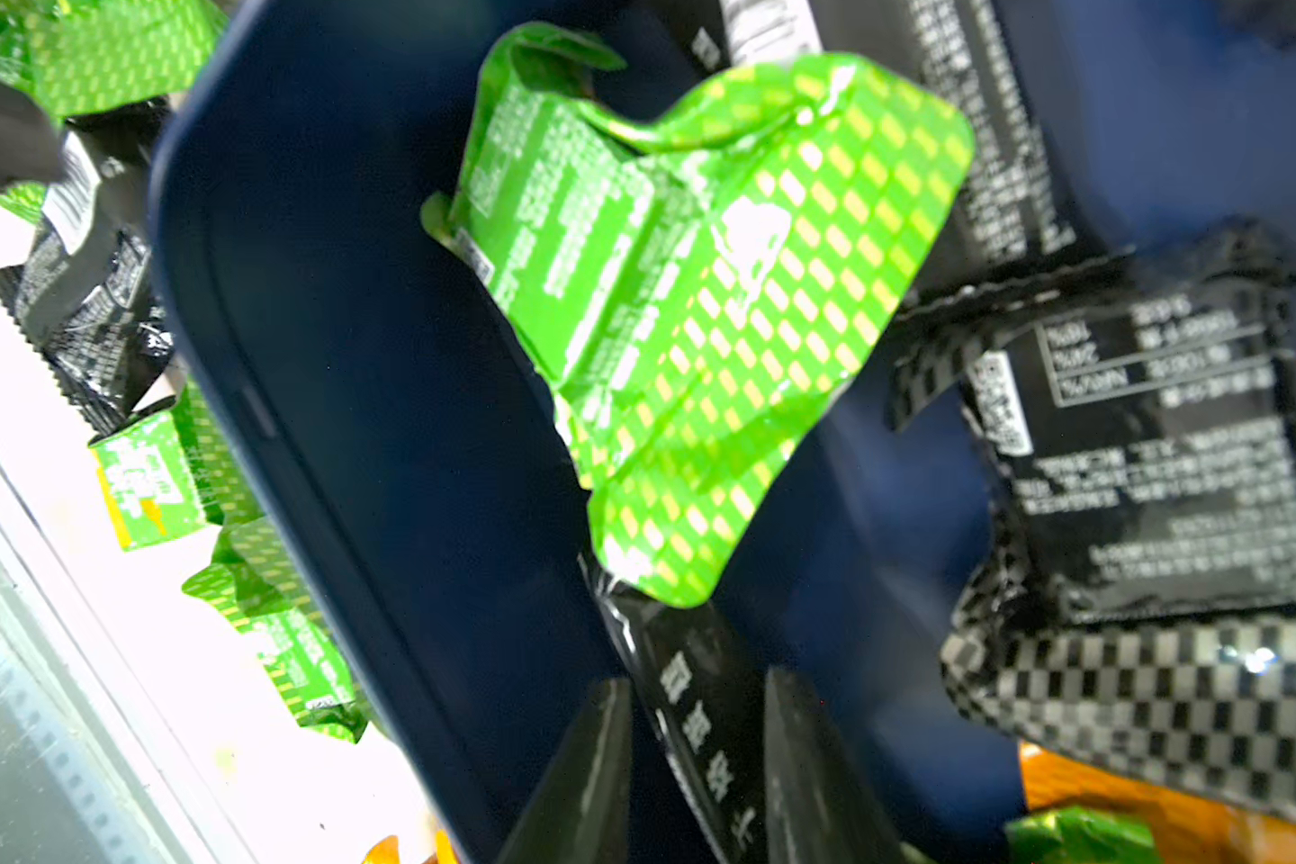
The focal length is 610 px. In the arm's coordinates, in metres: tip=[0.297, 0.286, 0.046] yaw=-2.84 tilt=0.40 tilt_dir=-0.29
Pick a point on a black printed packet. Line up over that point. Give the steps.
Black printed packet: at (715, 762)
Where the gripper would land: (693, 711)
Error right in the image ≈ 0.005 m
Error up in the image ≈ -0.004 m
Image right, in the arm's axes = (cos(yaw), sin(yaw)) = (cos(-2.84), sin(-2.84)) = (-0.955, -0.297)
Image up, in the arm's axes = (-sin(yaw), cos(yaw)) = (0.297, -0.955)
Move = error right × image right + error up × image up = 0.005 × (-0.955, -0.297) + (-0.004) × (0.297, -0.955) = (-0.006, 0.002) m
New position = tip + move = (0.297, 0.286) + (-0.006, 0.002) = (0.291, 0.288) m
Distance to move = √((-0.006)² + 0.002²) = 0.006 m
Lined up before the move (within 0.02 m)? 0.006 < 0.02, so yes
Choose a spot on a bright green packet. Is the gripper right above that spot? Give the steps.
Bright green packet: at (702, 302)
Where the gripper would land: (693, 711)
Error right in the image ≈ 0.002 m
Error up in the image ≈ 0.061 m
Image right, in the arm's axes = (cos(yaw), sin(yaw)) = (cos(-2.84), sin(-2.84)) = (-0.955, -0.297)
Image up, in the arm's axes = (-sin(yaw), cos(yaw)) = (0.297, -0.955)
Move = error right × image right + error up × image up = 0.002 × (-0.955, -0.297) + 0.061 × (0.297, -0.955) = (0.016, -0.059) m
New position = tip + move = (0.297, 0.286) + (0.016, -0.059) = (0.313, 0.227) m
Distance to move = √(0.016² + (-0.059)²) = 0.061 m
Lined up (within 0.02 m)? 0.061 ≥ 0.02, so no
